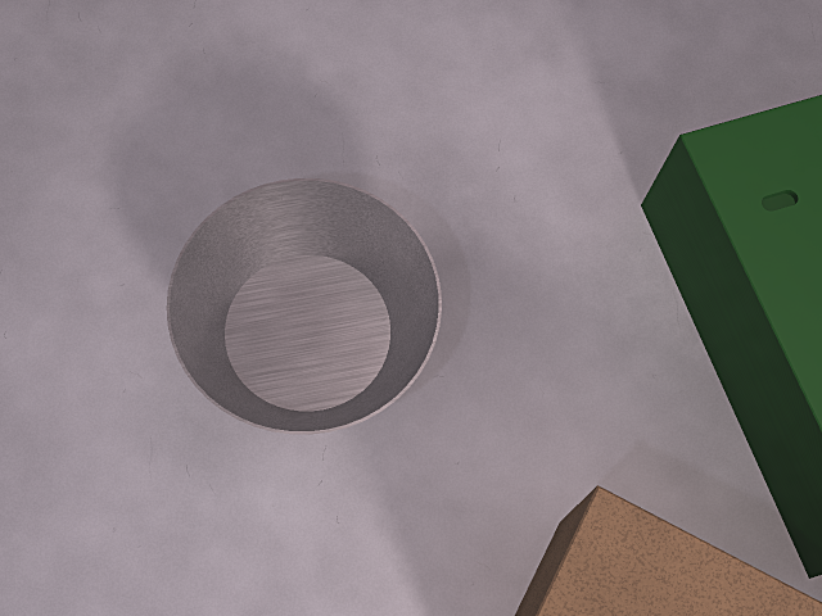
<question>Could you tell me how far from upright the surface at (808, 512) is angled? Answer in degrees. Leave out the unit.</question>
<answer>0</answer>
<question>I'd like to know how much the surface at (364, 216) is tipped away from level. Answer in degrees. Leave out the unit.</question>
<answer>64</answer>
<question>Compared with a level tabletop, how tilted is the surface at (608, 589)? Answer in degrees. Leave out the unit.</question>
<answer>0</answer>
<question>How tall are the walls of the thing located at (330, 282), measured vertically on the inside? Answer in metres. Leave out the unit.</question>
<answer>0.036</answer>
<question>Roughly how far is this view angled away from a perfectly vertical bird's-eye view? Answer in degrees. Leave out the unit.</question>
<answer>21</answer>
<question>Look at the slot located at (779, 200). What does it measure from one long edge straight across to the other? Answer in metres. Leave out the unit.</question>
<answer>0.007</answer>
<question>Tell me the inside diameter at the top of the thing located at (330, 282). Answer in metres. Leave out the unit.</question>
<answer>0.106</answer>
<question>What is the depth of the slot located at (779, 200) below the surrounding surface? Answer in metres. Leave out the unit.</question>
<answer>0.003</answer>
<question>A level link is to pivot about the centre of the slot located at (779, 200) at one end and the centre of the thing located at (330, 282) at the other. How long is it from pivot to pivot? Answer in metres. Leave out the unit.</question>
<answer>0.186</answer>
